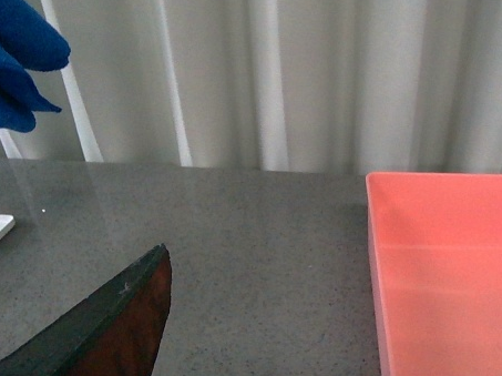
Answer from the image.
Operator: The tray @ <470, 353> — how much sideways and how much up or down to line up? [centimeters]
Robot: 14.3 cm to the right, 29.9 cm down
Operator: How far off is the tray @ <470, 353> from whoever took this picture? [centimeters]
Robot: about 42.0 cm
